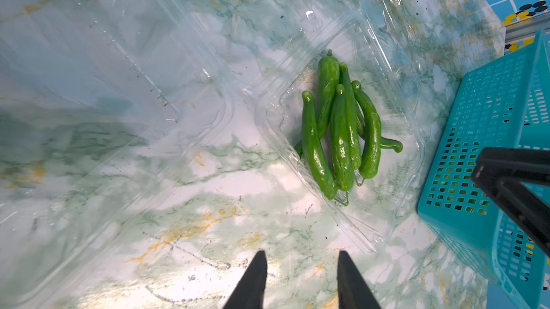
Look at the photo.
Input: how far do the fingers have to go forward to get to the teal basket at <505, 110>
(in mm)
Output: I'd say 215 millimeters.
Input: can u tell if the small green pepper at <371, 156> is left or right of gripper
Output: From what I can see, right.
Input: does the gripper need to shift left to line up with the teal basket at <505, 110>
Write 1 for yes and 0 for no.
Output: 0
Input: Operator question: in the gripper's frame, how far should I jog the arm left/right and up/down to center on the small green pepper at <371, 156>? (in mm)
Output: It's 78 millimeters right and 27 millimeters down in the gripper's frame.
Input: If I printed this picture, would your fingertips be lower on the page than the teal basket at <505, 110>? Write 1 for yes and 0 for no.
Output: 1.
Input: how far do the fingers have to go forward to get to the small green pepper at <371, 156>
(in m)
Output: Still 0.133 meters.
